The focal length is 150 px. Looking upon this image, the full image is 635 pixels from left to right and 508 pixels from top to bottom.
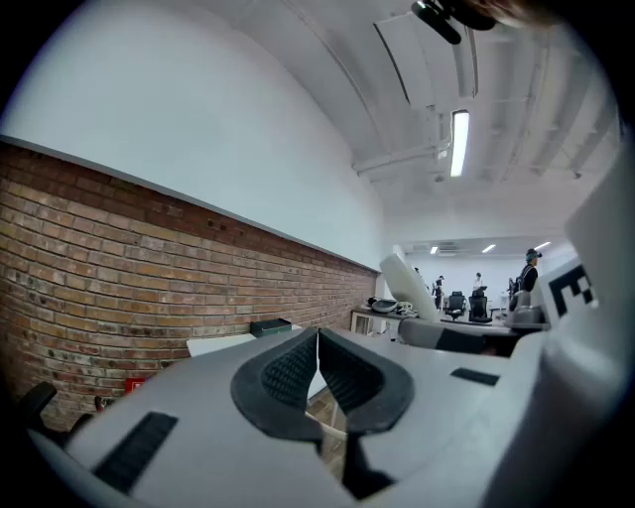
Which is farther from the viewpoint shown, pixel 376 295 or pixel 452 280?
pixel 452 280

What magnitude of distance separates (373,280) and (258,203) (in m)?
2.812

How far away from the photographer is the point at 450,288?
4715mm

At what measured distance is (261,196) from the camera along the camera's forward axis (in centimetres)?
82.3

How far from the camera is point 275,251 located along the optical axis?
1070mm

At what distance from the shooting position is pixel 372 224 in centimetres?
259.1

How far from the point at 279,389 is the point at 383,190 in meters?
3.605

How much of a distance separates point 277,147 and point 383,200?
10.428 ft

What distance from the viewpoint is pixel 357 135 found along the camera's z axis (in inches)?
70.85

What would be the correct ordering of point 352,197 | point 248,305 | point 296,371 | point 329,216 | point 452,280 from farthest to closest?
point 452,280 > point 352,197 > point 329,216 > point 248,305 > point 296,371

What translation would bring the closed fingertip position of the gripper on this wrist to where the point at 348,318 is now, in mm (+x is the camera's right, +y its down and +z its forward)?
(433, 880, 1903)

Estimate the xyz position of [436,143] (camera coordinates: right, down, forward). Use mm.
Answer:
(1556, -1458, 1392)

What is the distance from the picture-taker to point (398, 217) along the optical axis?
10.594 ft

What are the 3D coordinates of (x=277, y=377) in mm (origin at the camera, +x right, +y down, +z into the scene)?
(-21, 64, 63)

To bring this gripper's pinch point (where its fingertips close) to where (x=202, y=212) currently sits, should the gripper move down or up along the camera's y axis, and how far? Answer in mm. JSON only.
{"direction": "up", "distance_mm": 274}

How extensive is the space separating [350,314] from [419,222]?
2.553 metres

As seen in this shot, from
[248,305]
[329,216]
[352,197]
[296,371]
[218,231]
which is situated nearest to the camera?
[296,371]

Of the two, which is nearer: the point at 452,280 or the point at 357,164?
the point at 357,164

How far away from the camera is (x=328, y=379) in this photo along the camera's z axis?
0.088m

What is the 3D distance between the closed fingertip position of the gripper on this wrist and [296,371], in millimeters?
43

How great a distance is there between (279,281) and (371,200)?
2368 mm

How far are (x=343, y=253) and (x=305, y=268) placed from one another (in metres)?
0.531

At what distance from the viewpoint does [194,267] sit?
2.098ft

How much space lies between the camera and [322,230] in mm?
1332

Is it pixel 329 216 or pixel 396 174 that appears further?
pixel 396 174

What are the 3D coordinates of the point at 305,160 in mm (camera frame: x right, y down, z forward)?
(-109, -800, 1152)

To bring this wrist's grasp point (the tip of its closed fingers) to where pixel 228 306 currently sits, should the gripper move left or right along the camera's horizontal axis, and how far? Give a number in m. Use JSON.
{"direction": "left", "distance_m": 0.527}
